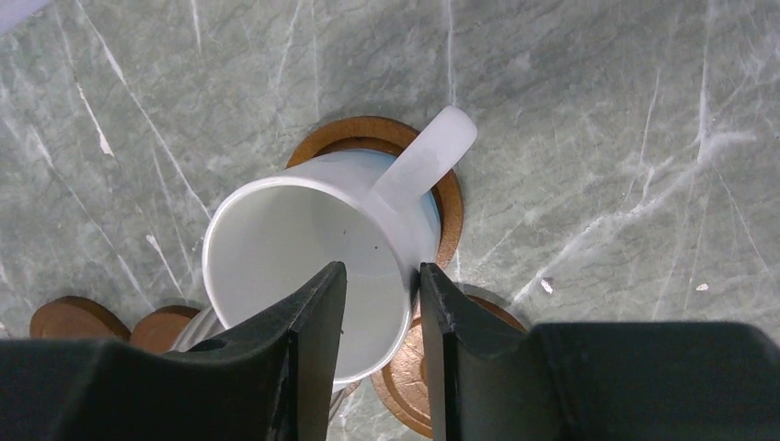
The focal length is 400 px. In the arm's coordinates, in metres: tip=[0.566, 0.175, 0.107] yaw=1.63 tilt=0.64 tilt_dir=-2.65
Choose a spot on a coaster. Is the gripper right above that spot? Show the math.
Coaster: pixel (369, 129)
Going straight down, the gripper lands at: (433, 207)
Error right in the image: about -0.032 m
Error up in the image: about 0.044 m
Image right, in the arm's axes = (cos(yaw), sin(yaw)) = (cos(1.63), sin(1.63)) = (-0.059, 0.998)
Image up, in the arm's axes = (-sin(yaw), cos(yaw)) = (-0.998, -0.059)
Move = error right * image right + error up * image up = -0.032 * (-0.059, 0.998) + 0.044 * (-0.998, -0.059) = (-0.042, -0.035) m
Goal = tip + move = (0.566, 0.175) + (-0.042, -0.035) = (0.524, 0.140) m
Distance to move = sqrt((-0.042)^2 + (-0.035)^2) = 0.055 m
Lined up (within 0.02 m)? 0.055 >= 0.02, so no
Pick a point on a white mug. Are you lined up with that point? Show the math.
White mug: pixel (293, 243)
Going straight down, the gripper lands at: (433, 207)
Error right in the image: about -0.063 m
Error up in the image: about -0.012 m
Image right, in the arm's axes = (cos(yaw), sin(yaw)) = (cos(1.63), sin(1.63)) = (-0.059, 0.998)
Image up, in the arm's axes = (-sin(yaw), cos(yaw)) = (-0.998, -0.059)
Move = error right * image right + error up * image up = -0.063 * (-0.059, 0.998) + (-0.012) * (-0.998, -0.059) = (0.016, -0.062) m
Goal = tip + move = (0.566, 0.175) + (0.016, -0.062) = (0.582, 0.113) m
Distance to move = sqrt(0.016^2 + (-0.062)^2) = 0.064 m
Lined up (within 0.02 m)? 0.064 >= 0.02, so no
